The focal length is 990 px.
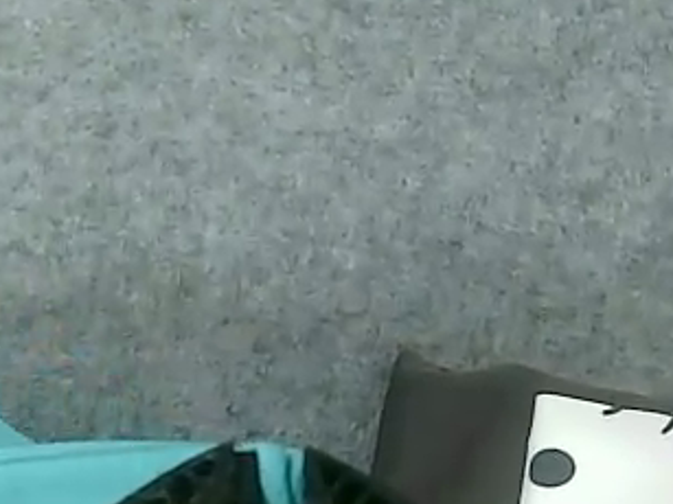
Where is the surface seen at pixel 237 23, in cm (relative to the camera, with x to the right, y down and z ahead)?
(-2.8, -6.5, 29.0)

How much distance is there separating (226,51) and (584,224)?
0.368 feet

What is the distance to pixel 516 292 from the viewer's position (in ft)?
0.907

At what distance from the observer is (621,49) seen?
29.3 centimetres

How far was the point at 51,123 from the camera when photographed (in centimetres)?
28.1

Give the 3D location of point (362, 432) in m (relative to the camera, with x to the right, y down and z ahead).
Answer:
(0.007, 0.049, 0.266)

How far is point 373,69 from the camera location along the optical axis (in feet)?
0.947

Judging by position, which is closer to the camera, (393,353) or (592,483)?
(592,483)

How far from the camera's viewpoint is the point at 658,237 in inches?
11.09

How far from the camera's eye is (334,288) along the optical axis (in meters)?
0.274

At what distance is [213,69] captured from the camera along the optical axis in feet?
0.940

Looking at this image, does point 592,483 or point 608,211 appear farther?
point 608,211

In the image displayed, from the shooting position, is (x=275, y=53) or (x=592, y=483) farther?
(x=275, y=53)

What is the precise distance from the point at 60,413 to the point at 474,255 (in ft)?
0.397

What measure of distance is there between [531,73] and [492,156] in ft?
0.090

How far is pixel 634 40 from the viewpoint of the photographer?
0.294 m

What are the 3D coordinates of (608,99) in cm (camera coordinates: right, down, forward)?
(7.8, -4.3, 29.0)

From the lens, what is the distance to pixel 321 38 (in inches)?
11.42

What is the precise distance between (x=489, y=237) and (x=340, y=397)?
0.061m
